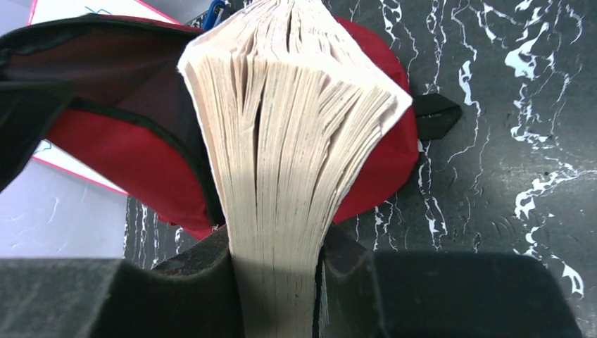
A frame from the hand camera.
For my depth test, please say which of pixel (x=479, y=165) and pixel (x=370, y=106) is the farther object.
Answer: pixel (x=479, y=165)
Estimate how far from the lens the thick book at (x=288, y=141) is. Give it in inches. Digits only.
Answer: 2.9
Pick the nearer of pixel (x=236, y=141) and pixel (x=117, y=60).
Answer: pixel (x=236, y=141)
Range to pixel (x=184, y=255)? Give it in inches. Digits only.
Answer: 3.2
What's the 3D distance pixel (x=184, y=255) to pixel (x=111, y=110)? Give it in inches. Digits only.
Answer: 8.0
So is pixel (x=111, y=110) further from the camera than 4.9 inches, would you say? (Y/N)
Answer: Y.
Camera distance of pixel (x=132, y=94)? Give it in inches. Digits only.
Answer: 9.4
